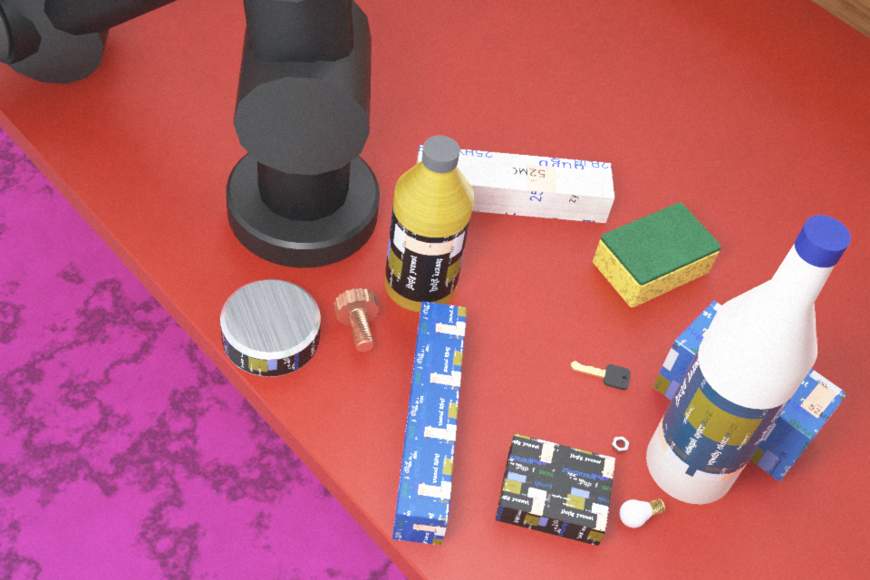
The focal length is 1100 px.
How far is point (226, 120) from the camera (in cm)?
112.5
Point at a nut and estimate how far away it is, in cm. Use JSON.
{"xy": [622, 442], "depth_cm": 93.5}
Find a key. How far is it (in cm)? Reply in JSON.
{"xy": [608, 374], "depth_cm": 97.6}
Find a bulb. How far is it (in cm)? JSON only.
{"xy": [640, 511], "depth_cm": 87.5}
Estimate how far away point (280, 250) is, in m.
0.995
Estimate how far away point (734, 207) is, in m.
1.126
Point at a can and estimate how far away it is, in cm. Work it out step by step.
Location: (270, 327)
Edge pixels: (221, 328), (319, 328)
Span in the image = 319 - 221 = 98 px
Actual span ~ 8.2 cm
Distance from the camera = focal length * actual span / span in the image = 1100 * 8.2 / 98 = 92.0 cm
